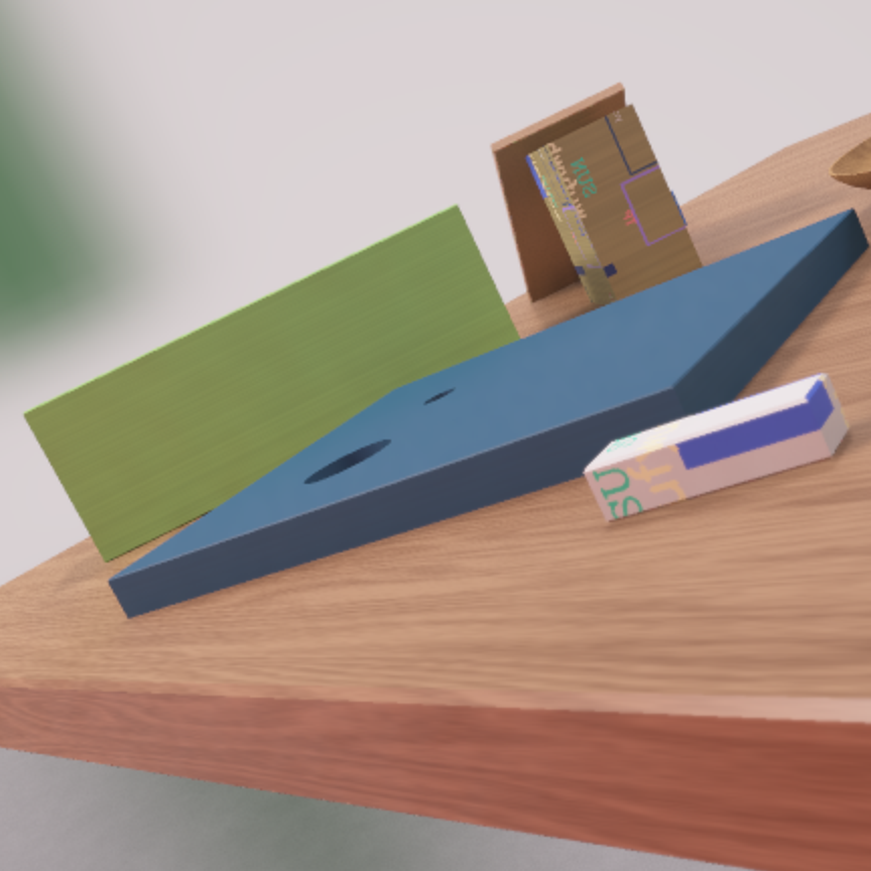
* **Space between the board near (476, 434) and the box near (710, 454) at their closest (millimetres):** 29
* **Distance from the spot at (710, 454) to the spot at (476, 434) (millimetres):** 118
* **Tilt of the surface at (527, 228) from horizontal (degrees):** 30
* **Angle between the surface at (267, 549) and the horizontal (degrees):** 90
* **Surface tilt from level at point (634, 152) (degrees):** 90
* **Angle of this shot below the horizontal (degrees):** 8
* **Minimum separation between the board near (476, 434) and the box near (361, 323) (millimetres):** 14
